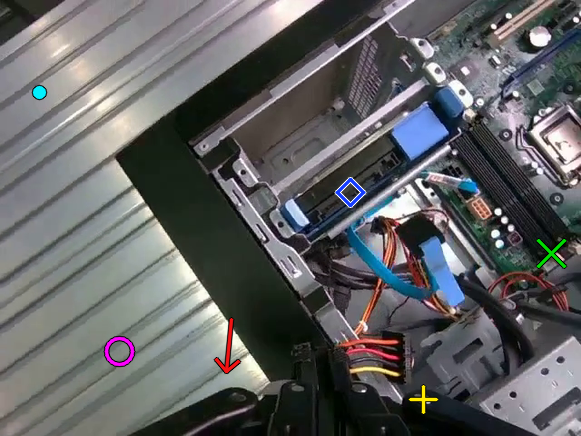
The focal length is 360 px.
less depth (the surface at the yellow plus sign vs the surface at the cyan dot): surface at the yellow plus sign
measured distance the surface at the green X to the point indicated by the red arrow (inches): 12.6
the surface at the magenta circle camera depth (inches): 14.2
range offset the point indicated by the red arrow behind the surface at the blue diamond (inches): 5.9
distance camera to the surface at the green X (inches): 12.4
